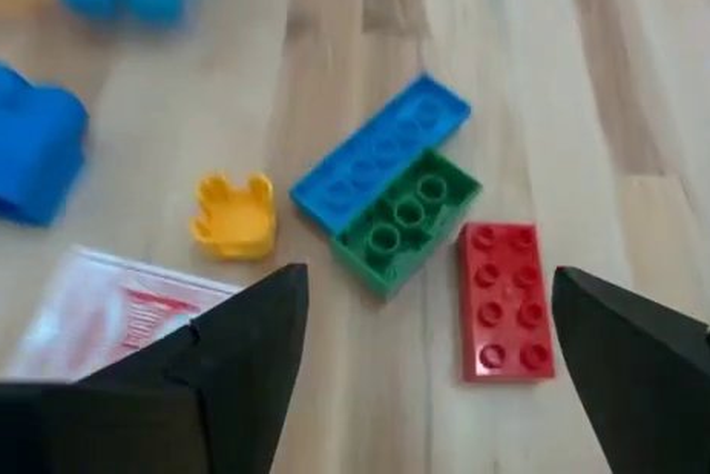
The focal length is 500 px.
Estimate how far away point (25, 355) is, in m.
0.178
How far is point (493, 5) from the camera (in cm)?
30.4
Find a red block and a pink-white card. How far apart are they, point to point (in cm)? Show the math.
Red block: pixel (506, 299), depth ≈ 20.1 cm
Pink-white card: pixel (109, 324), depth ≈ 18.4 cm
Offset in the image plane ≈ 15.1 cm
Depth offset = 20.1 - 18.4 = 1.7 cm
Distance = √(offset in the image plane² + depth offset²) = √(15.1² + 1.7²) = 15.2 cm
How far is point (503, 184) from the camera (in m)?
0.248
